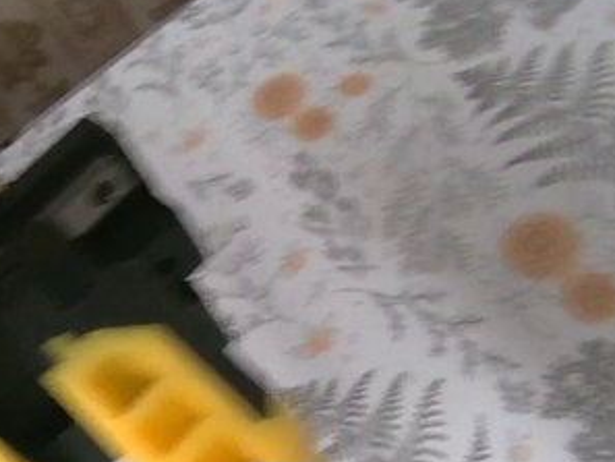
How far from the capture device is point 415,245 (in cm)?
48.5

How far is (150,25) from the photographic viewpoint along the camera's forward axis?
75.0 centimetres

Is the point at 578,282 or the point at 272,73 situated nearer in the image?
the point at 578,282

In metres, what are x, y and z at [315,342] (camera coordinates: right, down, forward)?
(0.004, 0.065, 0.472)

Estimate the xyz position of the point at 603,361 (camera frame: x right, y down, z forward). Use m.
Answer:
(0.145, 0.065, 0.416)

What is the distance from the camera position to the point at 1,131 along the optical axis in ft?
2.405

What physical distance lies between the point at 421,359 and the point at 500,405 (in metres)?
0.049

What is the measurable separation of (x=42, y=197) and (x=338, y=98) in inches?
16.48

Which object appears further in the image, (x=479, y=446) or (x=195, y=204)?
(x=195, y=204)

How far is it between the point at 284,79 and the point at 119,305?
1.527 ft

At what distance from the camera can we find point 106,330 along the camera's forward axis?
138mm

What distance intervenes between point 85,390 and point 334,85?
0.459 m

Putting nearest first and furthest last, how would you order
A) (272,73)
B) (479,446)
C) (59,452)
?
(59,452)
(479,446)
(272,73)

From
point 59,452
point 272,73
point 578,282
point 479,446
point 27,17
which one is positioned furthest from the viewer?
point 27,17

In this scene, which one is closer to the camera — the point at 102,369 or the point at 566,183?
the point at 102,369

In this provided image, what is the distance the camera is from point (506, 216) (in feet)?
1.561

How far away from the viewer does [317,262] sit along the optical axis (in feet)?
1.643

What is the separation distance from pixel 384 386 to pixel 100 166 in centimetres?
31.0

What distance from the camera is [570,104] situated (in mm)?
500

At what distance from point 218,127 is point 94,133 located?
427 mm

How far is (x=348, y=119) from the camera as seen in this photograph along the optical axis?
1.808ft

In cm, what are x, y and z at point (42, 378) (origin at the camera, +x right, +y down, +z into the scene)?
(-5.4, 3.0, 15.7)

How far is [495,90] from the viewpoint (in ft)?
1.717
